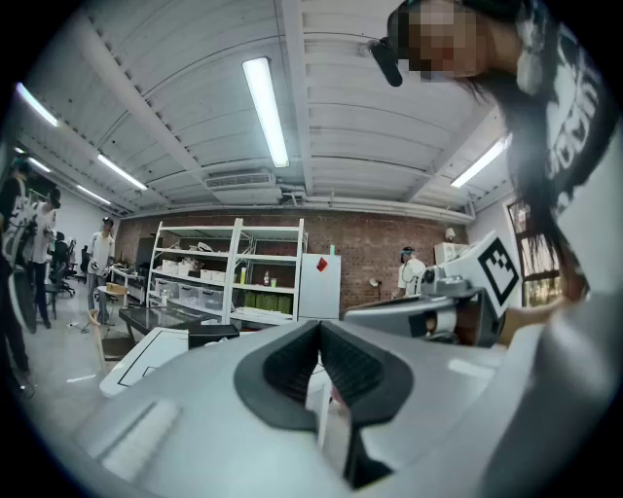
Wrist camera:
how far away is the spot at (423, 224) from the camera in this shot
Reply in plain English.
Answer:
Somewhere near 2.75 m.
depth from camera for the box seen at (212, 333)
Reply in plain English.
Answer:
Roughly 0.56 m from the viewpoint.
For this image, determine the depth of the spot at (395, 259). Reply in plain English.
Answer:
The camera is 2.58 m from the spot at (395, 259).
